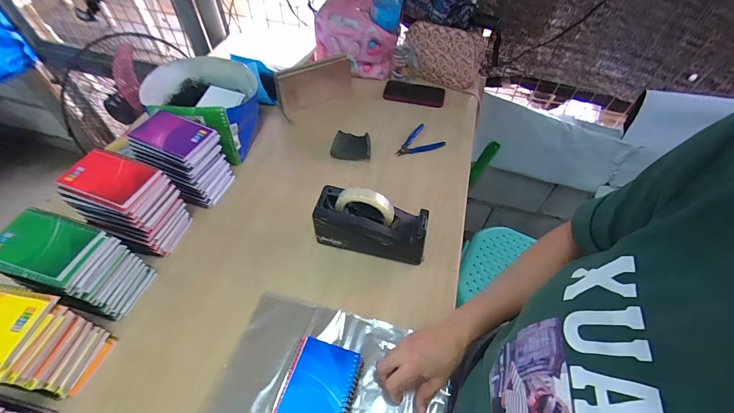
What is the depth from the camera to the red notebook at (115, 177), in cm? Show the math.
Edge pixels: (56, 183), (160, 172)
Physical span parallel to the image plane ≈ 17.4 cm
Span in pixels = √((160 - 56)² + (183 - 172)²) = 105 px
Focal length ≈ 330 px
Depth = focal length × physical span / span in pixels = 330 × 17.4 / 105 = 54.7 cm
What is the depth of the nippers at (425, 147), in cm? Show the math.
Edge pixels: (423, 123), (397, 155)
Physical span parallel to the image plane ≈ 10.5 cm
Span in pixels = √((423 - 397)² + (155 - 123)²) = 41 px
Depth = focal length × physical span / span in pixels = 330 × 10.5 / 41 = 84.5 cm
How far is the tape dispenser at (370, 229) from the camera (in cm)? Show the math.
Edge pixels: (313, 209), (426, 235)
Physical span parallel to the image plane ≈ 21.4 cm
Span in pixels = √((426 - 313)² + (235 - 209)²) = 116 px
Depth = focal length × physical span / span in pixels = 330 × 21.4 / 116 = 60.9 cm
